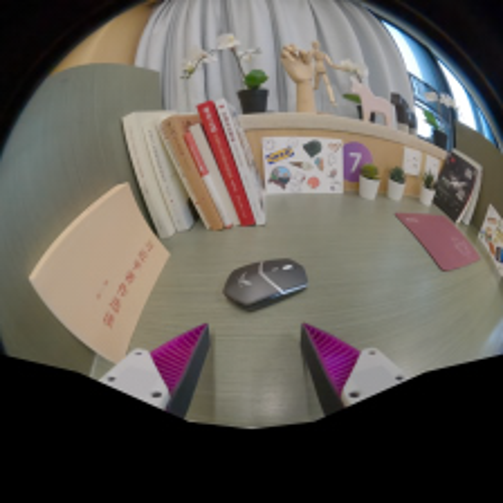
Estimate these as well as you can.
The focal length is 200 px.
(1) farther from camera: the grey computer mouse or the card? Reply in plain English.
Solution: The card is the more distant one.
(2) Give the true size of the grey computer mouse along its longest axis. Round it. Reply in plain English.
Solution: Somewhere around 10 centimetres.
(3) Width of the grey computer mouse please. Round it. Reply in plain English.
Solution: It's about 5 centimetres across.
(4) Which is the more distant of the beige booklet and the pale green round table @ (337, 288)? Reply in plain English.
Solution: The pale green round table, by depth.
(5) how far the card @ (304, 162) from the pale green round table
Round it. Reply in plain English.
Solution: About 34 centimetres apart.
